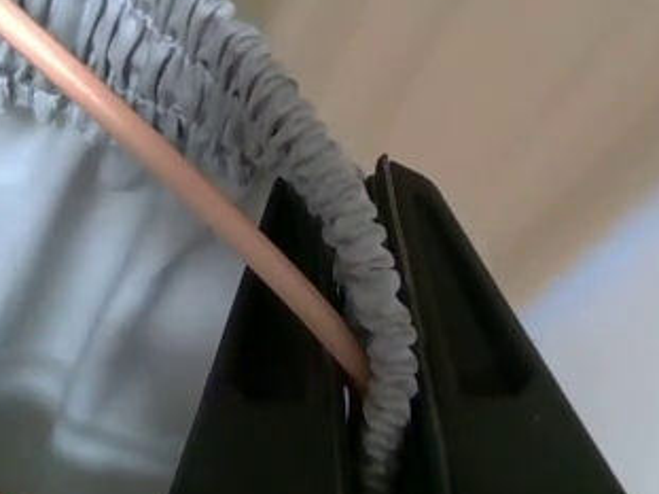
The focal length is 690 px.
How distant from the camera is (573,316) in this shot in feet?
3.557

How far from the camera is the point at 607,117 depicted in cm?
89.1

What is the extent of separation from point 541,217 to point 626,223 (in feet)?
0.384

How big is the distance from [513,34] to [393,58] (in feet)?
0.456

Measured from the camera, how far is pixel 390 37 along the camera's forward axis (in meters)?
0.769

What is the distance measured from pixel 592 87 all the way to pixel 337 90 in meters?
0.314

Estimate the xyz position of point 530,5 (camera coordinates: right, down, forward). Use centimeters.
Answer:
(22.1, -26.6, 75.1)

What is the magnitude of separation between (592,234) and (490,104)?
1.009 feet

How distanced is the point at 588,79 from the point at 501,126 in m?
0.118

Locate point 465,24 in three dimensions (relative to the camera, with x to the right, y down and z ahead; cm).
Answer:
(15.2, -24.9, 76.5)

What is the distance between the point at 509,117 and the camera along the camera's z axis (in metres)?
0.887

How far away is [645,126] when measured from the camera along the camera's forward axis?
0.897m

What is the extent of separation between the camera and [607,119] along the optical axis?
89.1cm

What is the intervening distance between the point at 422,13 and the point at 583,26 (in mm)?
188

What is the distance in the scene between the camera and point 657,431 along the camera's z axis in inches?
37.19

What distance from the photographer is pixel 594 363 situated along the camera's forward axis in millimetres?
1046

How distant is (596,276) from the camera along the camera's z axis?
1052 mm

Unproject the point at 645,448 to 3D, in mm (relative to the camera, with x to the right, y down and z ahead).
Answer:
(427, 272, 959)
